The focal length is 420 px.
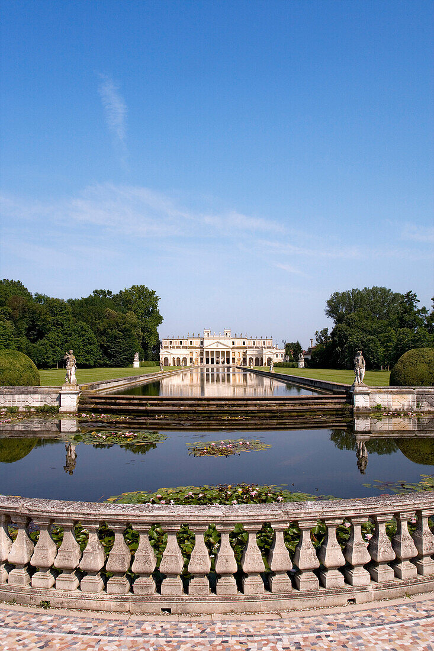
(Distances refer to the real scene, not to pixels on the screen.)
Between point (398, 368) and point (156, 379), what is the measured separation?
972 inches

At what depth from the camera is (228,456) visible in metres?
9.02

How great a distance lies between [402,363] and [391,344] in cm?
2952

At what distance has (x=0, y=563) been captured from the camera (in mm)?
3621

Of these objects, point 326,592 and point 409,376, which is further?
point 409,376

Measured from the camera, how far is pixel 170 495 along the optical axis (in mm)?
6266

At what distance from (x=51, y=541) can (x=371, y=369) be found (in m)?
55.8

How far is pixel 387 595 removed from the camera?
11.7 ft

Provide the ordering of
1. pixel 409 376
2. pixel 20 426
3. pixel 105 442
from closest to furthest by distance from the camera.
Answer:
pixel 105 442, pixel 20 426, pixel 409 376

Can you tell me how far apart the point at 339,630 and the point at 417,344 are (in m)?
33.0

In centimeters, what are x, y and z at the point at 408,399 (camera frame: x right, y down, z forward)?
(670, 258, 1484)

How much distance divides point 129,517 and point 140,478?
4.20 meters

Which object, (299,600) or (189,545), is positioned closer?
(299,600)

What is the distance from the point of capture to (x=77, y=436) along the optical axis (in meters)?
11.2

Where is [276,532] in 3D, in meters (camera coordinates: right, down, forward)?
(0.49, 1.71, 3.49)

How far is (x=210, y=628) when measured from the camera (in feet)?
10.3

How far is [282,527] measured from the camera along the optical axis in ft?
11.4

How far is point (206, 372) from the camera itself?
216 ft

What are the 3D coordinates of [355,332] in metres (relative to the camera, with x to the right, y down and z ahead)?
(18.51, 0.99, 56.59)

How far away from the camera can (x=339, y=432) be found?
40.1 feet

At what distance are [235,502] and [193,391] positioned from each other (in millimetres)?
18164

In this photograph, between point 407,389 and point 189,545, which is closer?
point 189,545

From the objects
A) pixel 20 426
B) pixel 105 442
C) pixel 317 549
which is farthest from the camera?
pixel 20 426
